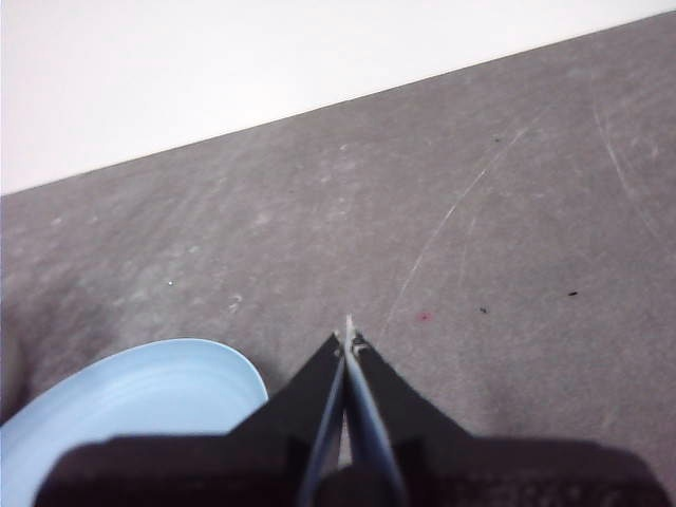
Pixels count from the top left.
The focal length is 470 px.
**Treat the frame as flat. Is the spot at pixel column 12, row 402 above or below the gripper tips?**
below

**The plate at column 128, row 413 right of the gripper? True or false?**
false

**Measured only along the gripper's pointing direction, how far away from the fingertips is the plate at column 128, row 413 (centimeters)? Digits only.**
13.6

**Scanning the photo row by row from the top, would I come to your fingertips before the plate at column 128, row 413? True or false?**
true

